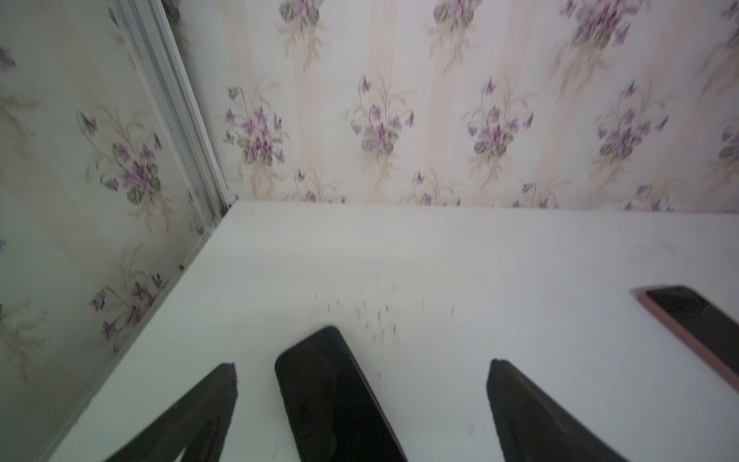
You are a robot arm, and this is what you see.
Question: Which way is the black phone seen at [340, 426] from the fingertips, left or right, and how far? In cm, please. Use signs: + is right.
Answer: -2.2

Question: left or right for the pink phone case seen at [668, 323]
Answer: right

Question: Quick check: fingertips to the black phone seen at [340, 426], along the approach axis, how far? In cm, please.
Answer: 6.7

Question: Forward distance along the gripper's axis, fingertips to the pink phone case? In cm, please.
Answer: 16.1

